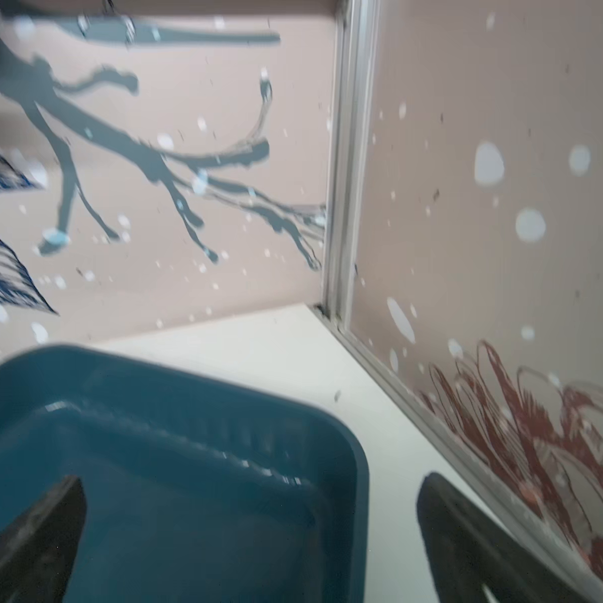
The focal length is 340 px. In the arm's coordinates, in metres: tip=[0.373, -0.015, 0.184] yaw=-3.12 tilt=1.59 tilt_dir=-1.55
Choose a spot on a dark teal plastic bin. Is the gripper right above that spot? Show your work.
Dark teal plastic bin: at (221, 474)
Going straight down, the gripper lands: below the picture
Error right in the picture ≈ -0.028 m
Error up in the picture ≈ 0.143 m
Picture right, in the arm's axes = (cos(yaw), sin(yaw)) = (cos(-3.12), sin(-3.12)) = (-1.000, -0.022)
Picture up, in the arm's axes = (-sin(yaw), cos(yaw)) = (0.022, -1.000)
Move = error right * picture right + error up * picture up = -0.028 * (-1.000, -0.022) + 0.143 * (0.022, -1.000) = (0.031, -0.142) m
Target = tip + move = (0.373, -0.015) + (0.031, -0.142) = (0.404, -0.157) m
Length of the move = sqrt(0.031^2 + (-0.142)^2) = 0.145 m
Lined up (within 0.02 m)? 0.145 >= 0.02, so no
